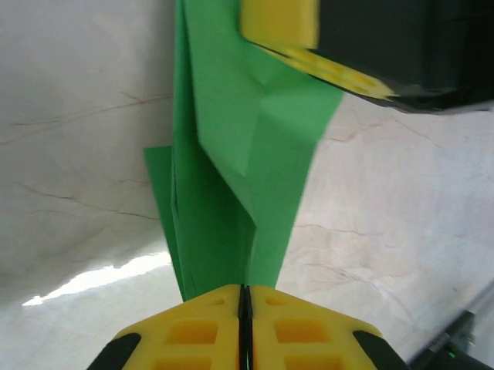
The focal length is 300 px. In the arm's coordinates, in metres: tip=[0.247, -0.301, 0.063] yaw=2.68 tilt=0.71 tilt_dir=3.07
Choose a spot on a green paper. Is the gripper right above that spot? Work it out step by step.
Green paper: at (251, 116)
Spot straight below the gripper: (187, 260)
Offset right in the picture: about 0.037 m
Offset up in the picture: about 0.056 m
Picture right, in the arm's axes = (cos(yaw), sin(yaw)) = (cos(2.68), sin(2.68)) = (-0.895, 0.445)
Picture up, in the arm's axes = (-sin(yaw), cos(yaw)) = (-0.445, -0.895)
Move = offset right * picture right + offset up * picture up = 0.037 * (-0.895, 0.445) + 0.056 * (-0.445, -0.895) = (-0.058, -0.034) m
Goal = tip + move = (0.247, -0.301) + (-0.058, -0.034) = (0.189, -0.335) m
Length of the move = sqrt((-0.058)^2 + (-0.034)^2) = 0.067 m
Lined up (within 0.02 m)? 0.067 >= 0.02, so no
